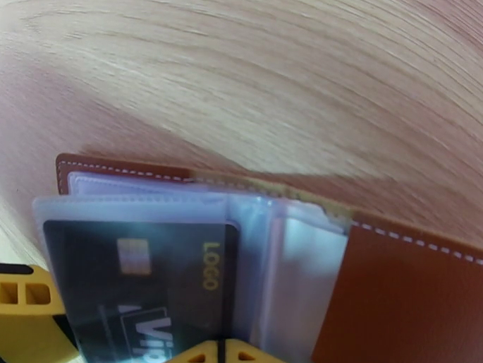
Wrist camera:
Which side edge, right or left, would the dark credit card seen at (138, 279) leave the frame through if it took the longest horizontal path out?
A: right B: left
A: right

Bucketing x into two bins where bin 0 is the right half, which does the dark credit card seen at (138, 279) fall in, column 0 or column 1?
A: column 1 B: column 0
A: column 1

